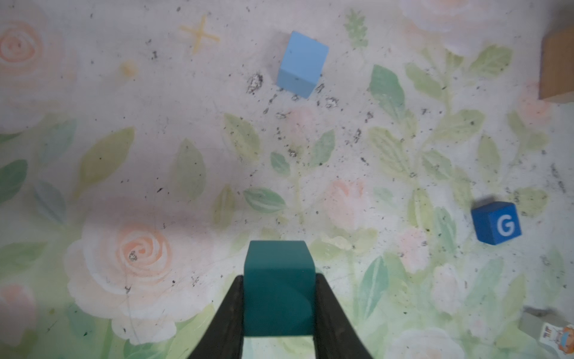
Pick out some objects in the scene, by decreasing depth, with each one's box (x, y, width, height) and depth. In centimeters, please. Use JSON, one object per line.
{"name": "blue letter cube", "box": [471, 202, 51, 43], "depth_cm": 18.2}
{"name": "blue letter cube", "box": [277, 31, 52, 67], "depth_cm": 15.0}

